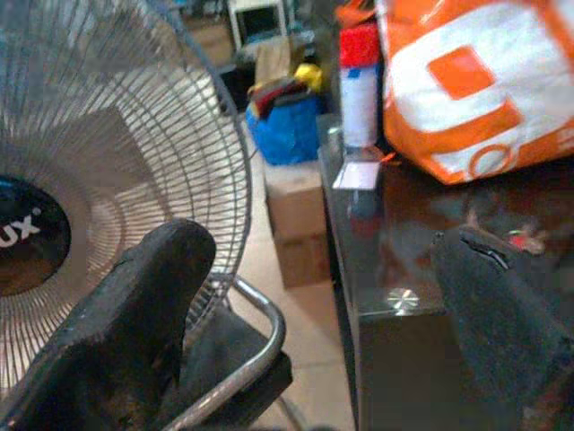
> When you look at this picture and think about how far things are from the camera, which would you say is nearer, the red-capped spray can located at (360,84) or point (310,206)?
Going with the red-capped spray can located at (360,84).
> Between point (350,68) and point (521,42), which is further from where the shot was taken?
The more distant is point (350,68).
> does point (76,120) exceed 20 inches in distance from the camera
no
